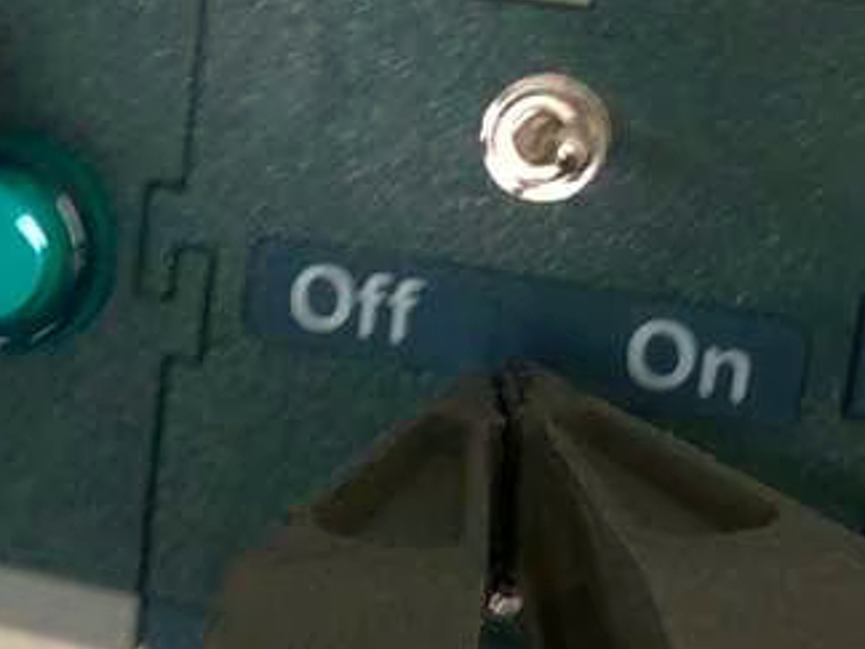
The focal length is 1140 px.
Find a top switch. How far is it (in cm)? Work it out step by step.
Location: (548, 137)
Edge pixels: (496, 186), (590, 92)
Apparent span = √((590 − 496)² + (186 − 92)²) = 133 px
Physical span ≈ 1.8 cm
Depth = focal length × physical span ÷ apparent span = 1140 × 1.8 ÷ 133 = 15.4 cm
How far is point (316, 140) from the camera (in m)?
0.159
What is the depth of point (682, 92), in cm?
15.0
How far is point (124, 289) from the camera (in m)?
0.166
